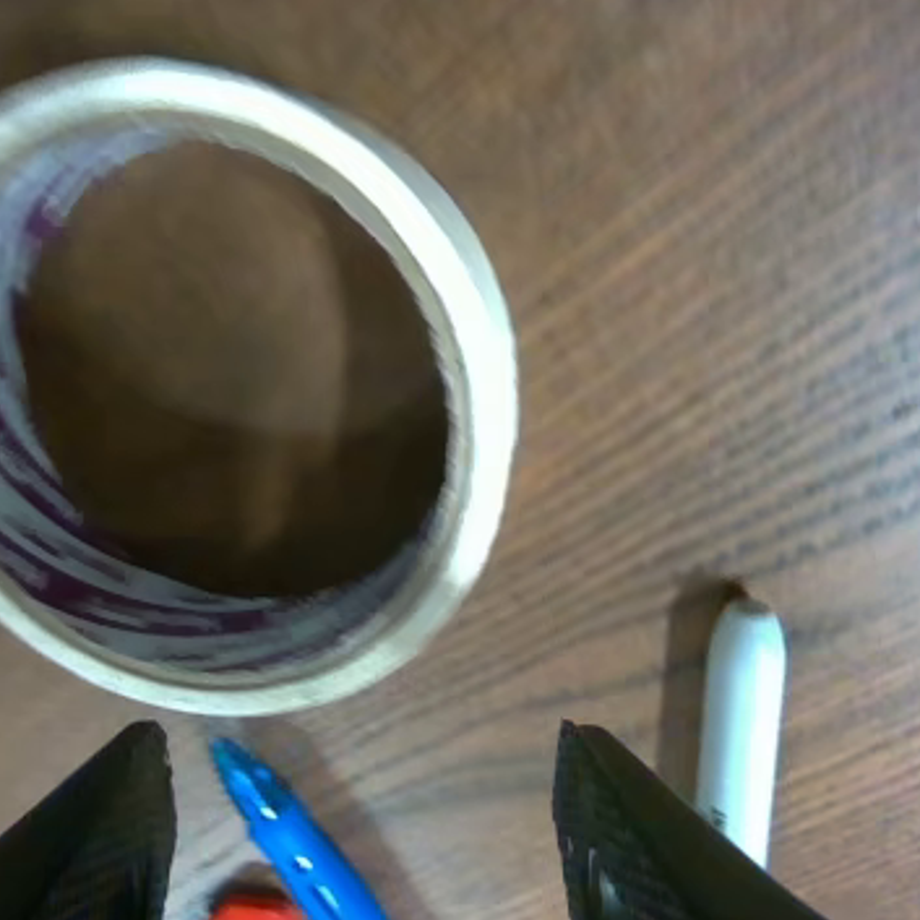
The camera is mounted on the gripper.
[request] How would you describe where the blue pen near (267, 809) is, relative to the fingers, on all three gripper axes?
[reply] The blue pen near (267, 809) is 1.9 cm to the left, 5.5 cm down and 4.4 cm forward.
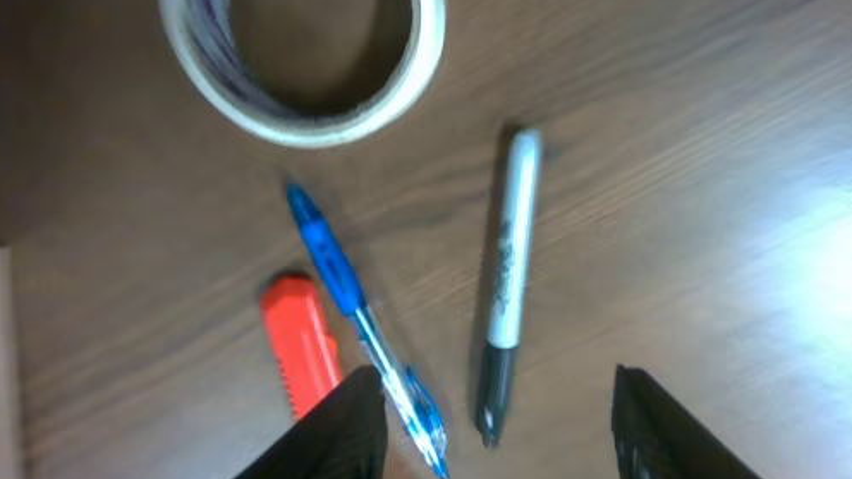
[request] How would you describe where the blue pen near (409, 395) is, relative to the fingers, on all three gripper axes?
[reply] The blue pen near (409, 395) is 4.0 cm to the left, 11.0 cm down and 11.0 cm forward.
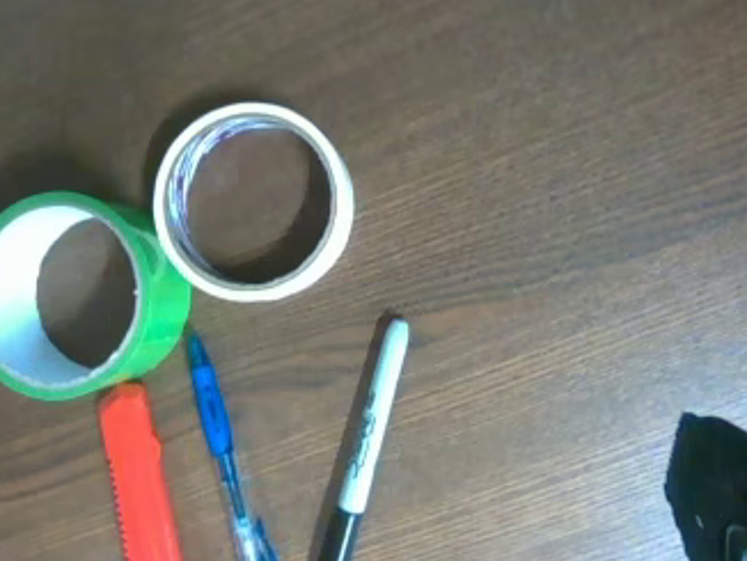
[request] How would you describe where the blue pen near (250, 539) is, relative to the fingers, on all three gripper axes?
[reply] The blue pen near (250, 539) is 3.4 cm to the left, 21.9 cm down and 16.7 cm forward.
